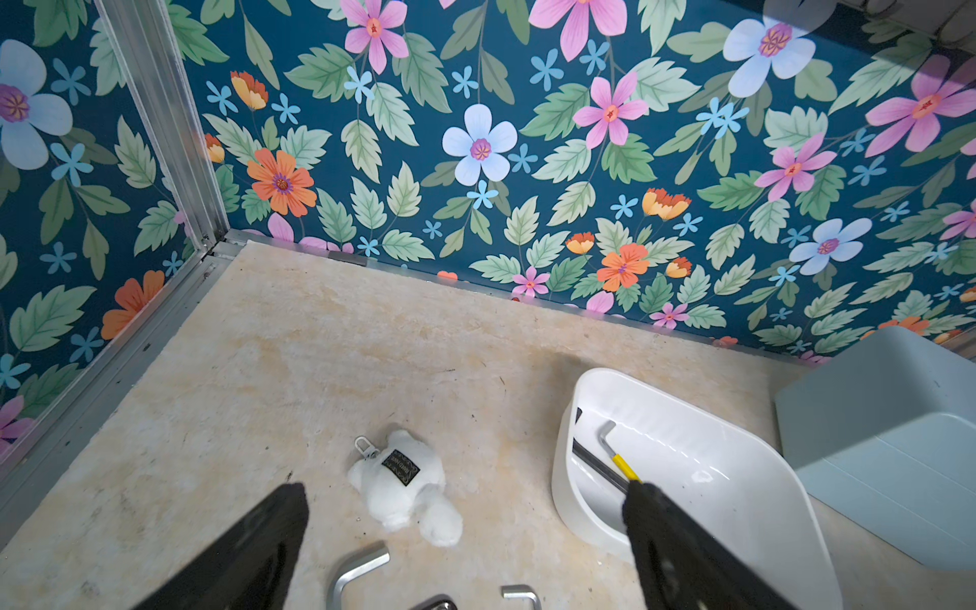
> Left/right offset of the small white plush toy seen at (398, 479) with respect to the end effector?
1: right: 6 cm 2: left: 6 cm
2
> Still short of the small white plush toy seen at (398, 479) after the jaws advance 10 cm straight ahead?
1: Yes 2: No
1
